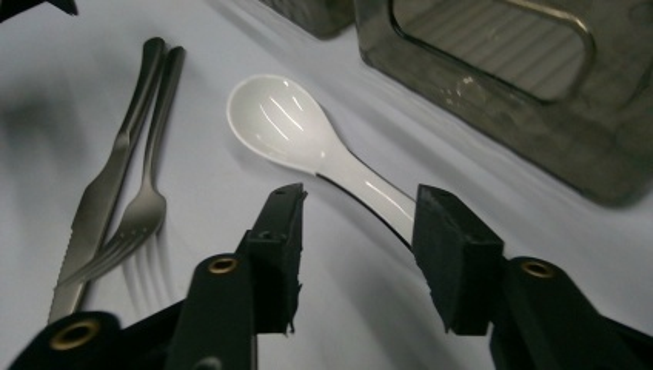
(1) Which of point <613, 20> and the knife at <91, 201> is at the greater distance from the camera?
Solution: My answer is the knife at <91, 201>.
(2) The white ceramic spoon at <285, 128>: more than 10 cm from the lens or not? Write 1 for yes and 0 for no.
Solution: 1
(3) What's the additional depth of point <296, 48> compared with point <59, 265>? Answer in cm.
Solution: By about 6.0 cm.
(4) Point <550, 273> vs point <431, 76>: is the first one nearer the camera? Write 1 for yes and 0 for no.
Solution: 1
(5) Would the steel fork at <143, 208> be farther from the viewpoint than point <40, 84>? Write 1 for yes and 0 for no.
Solution: 0
(6) How far back from the lens is point <376, 236>? Answer in cm.
Solution: It's roughly 13.5 cm from the lens.
(7) How distant is point <296, 48> from the white ceramic spoon at <285, 128>? Answer in cm.
Solution: Roughly 7.6 cm in a straight line.
(8) what is distance between the knife at <91, 201> and the steel fork at <143, 208>
Answer in cm.
Solution: They're about 3.5 cm apart.
